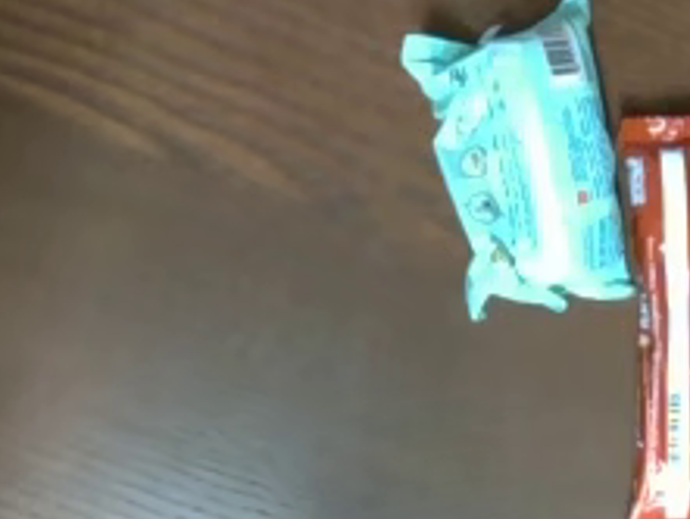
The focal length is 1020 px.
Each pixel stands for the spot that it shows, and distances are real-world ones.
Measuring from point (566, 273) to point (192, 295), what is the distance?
15.3 cm

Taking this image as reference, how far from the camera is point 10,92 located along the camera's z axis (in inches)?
17.28

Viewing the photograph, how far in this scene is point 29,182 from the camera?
1.435ft

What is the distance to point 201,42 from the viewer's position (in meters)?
0.43

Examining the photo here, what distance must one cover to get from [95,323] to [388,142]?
0.460ft

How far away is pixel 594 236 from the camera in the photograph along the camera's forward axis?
391 millimetres

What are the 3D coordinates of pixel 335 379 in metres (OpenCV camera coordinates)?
(-0.002, 0.050, 0.427)

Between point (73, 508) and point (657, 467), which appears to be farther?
point (73, 508)

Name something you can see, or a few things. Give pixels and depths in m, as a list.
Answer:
- orange-brown bar (682, 323): 0.396 m
- teal packet (535, 170): 0.385 m

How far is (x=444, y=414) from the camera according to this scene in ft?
1.39

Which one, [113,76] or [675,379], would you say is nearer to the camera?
[675,379]

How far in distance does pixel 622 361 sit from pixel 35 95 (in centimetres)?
26.2

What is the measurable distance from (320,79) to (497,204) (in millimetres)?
92

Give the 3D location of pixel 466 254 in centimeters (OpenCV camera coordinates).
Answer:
(5.2, -0.2, 42.4)

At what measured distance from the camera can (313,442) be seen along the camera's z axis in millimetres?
427

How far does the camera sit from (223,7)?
0.43m

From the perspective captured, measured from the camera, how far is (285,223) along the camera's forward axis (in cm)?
43.0
